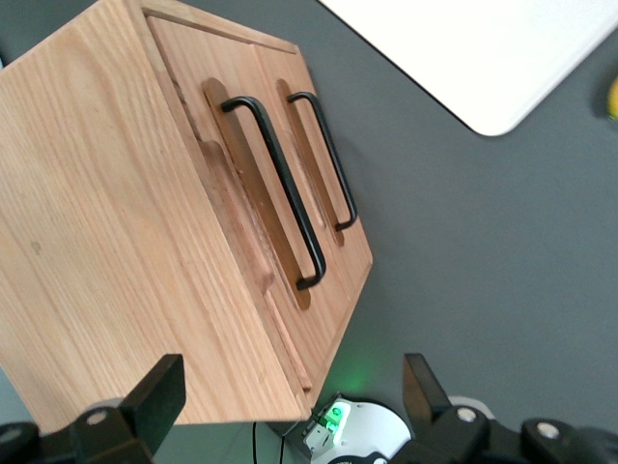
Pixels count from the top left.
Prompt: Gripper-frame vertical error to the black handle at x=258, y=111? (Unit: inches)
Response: 5.0 in up

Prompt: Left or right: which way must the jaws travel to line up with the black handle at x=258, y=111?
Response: Left

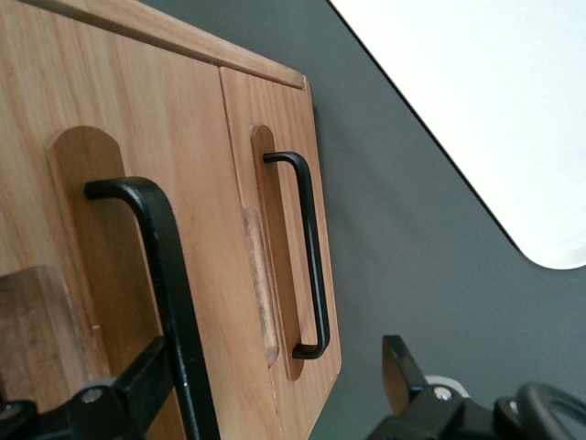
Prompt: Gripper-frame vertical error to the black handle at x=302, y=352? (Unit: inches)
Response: 2.9 in down

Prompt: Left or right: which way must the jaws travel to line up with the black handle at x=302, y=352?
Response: Right

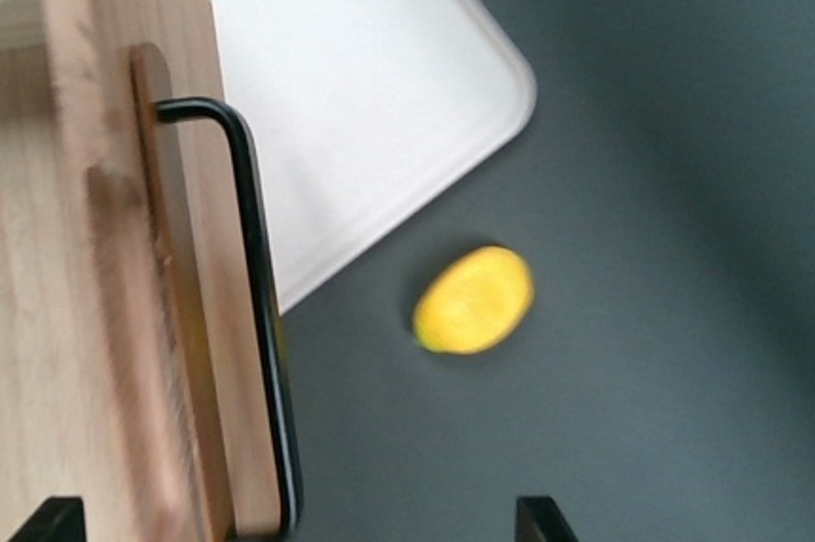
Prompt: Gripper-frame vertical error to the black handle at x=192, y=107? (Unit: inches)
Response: 3.5 in up

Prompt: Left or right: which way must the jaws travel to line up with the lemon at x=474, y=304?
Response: Right

